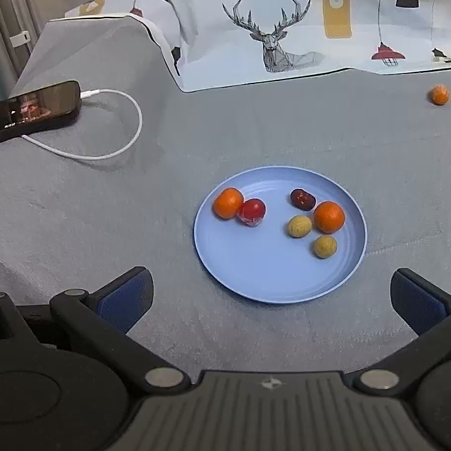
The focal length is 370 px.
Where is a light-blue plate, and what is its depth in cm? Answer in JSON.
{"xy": [265, 276], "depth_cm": 39.0}
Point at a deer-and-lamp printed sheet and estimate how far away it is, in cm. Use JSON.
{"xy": [383, 20], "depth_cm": 74.5}
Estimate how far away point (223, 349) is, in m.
0.327
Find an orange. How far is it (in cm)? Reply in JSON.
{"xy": [227, 202], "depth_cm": 42.8}
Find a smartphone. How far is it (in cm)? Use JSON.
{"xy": [19, 115], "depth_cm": 32.2}
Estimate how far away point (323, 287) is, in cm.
37.9
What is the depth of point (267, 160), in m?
0.530
